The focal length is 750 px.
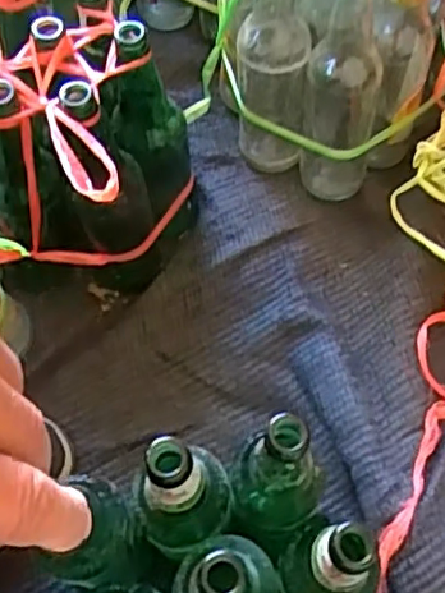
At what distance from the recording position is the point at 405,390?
26.18 inches

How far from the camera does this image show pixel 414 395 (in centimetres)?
66.0

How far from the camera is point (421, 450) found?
0.64 metres

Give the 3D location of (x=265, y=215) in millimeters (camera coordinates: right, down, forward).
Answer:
(44, -83, 752)

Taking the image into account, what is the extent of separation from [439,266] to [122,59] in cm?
35.6

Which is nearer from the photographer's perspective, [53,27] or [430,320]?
[53,27]

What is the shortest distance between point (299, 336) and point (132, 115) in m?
0.26

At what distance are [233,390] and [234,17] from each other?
0.36 meters

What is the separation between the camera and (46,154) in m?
0.65

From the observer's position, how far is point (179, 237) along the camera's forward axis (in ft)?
2.54

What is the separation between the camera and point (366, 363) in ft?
2.27

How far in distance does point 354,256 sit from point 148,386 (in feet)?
0.78

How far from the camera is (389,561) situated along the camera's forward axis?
601mm

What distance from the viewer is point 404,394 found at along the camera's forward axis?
66.4 cm

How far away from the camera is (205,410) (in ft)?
2.33

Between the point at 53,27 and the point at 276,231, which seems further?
the point at 276,231

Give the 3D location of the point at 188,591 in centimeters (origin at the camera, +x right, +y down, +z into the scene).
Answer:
(-2.1, 18.9, 50.3)

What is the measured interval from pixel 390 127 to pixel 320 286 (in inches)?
6.82

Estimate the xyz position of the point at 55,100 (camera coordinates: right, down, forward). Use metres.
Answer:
(-0.121, -0.143, 0.543)

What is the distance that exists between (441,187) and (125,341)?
1.105 ft
